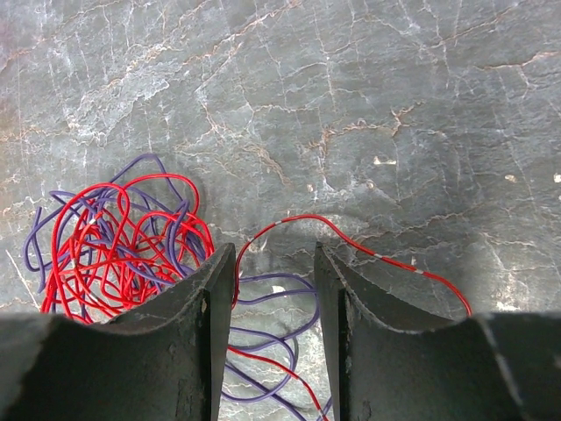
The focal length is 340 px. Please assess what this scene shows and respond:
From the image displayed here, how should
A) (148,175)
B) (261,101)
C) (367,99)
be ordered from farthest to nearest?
1. (148,175)
2. (261,101)
3. (367,99)

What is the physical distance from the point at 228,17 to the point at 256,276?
131 mm

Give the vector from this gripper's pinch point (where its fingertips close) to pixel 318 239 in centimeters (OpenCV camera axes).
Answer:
(2.0, -0.6, 0.4)

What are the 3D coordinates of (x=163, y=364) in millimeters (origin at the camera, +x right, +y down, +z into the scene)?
(-19, 26, 57)

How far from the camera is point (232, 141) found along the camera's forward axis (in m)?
0.173

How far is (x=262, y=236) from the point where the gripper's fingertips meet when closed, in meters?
0.020

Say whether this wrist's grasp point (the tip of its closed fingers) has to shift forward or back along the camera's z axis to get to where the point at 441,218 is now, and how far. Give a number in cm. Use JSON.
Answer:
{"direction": "back", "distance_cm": 1.9}

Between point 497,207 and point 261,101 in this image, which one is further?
point 261,101

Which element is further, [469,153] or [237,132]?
[237,132]

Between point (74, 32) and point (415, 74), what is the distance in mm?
227

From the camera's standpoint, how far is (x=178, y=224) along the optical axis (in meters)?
0.175

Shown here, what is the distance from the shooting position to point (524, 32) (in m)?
0.117

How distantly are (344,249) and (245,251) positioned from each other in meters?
0.050

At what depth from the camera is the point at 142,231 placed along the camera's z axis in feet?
0.637

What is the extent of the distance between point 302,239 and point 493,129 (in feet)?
0.282

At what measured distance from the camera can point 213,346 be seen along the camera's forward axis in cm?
9.9

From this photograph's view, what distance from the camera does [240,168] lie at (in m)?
0.172

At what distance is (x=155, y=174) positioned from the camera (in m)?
0.194

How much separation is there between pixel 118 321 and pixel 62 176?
0.701 ft

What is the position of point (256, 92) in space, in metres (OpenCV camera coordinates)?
(-0.011, -0.058, 0.166)

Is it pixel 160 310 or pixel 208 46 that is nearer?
pixel 160 310

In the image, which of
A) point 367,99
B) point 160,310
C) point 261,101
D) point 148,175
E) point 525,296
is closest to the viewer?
point 160,310

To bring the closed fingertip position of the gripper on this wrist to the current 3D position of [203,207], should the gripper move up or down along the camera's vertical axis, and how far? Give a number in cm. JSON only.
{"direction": "up", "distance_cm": 2.0}

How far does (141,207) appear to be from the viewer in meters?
0.201

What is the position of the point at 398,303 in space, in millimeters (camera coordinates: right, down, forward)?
(30, 23, 85)

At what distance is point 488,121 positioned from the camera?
4.81 inches
